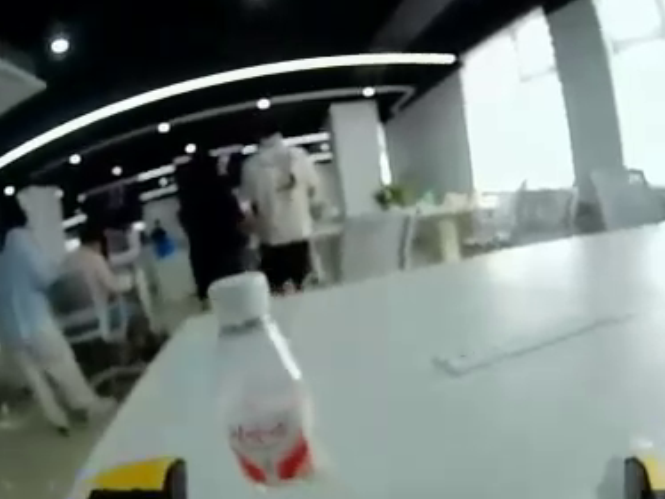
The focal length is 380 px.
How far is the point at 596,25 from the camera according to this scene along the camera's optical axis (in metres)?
2.053

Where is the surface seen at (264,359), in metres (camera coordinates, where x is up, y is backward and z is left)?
(-0.055, -0.187, 0.036)

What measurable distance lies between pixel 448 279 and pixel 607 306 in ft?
1.293

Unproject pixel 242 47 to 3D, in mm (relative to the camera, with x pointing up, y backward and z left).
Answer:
(2162, -3546, 1034)

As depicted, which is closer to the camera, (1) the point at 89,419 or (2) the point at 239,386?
(2) the point at 239,386

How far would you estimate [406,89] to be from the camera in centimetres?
550.9

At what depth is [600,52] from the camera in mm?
2113

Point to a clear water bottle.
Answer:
[264, 419]

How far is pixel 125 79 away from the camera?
10.756ft

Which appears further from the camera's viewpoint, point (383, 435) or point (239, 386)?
point (383, 435)

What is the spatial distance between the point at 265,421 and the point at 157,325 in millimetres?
3380

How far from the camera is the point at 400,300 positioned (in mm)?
730

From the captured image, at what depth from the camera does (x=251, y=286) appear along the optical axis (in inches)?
7.42

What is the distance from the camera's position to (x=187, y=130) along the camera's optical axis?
5.336m

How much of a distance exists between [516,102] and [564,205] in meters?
1.621

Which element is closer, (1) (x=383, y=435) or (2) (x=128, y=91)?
(1) (x=383, y=435)

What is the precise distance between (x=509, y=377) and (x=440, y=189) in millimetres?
5251

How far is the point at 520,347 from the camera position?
412 millimetres
